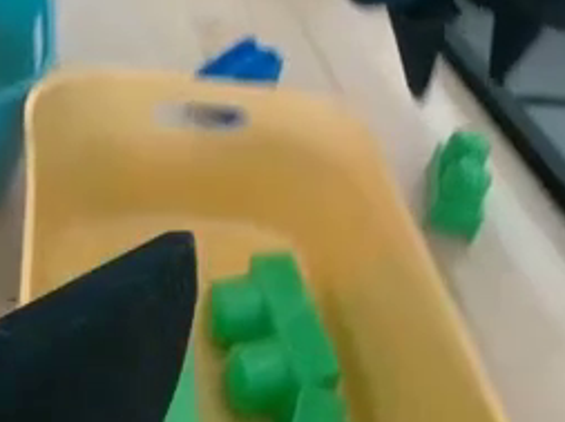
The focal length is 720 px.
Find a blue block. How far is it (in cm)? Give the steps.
Location: (251, 63)
Edges: (217, 55), (279, 62)
Size in pixels = √((279 - 217)² + (62 - 55)²) = 62 px
Real size ≈ 4.0 cm
Depth = focal length · real size / size in pixels = 720 · 4.0 / 62 = 46.5 cm
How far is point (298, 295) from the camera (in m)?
0.30
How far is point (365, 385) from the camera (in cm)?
28.0
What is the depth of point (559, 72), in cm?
282.8
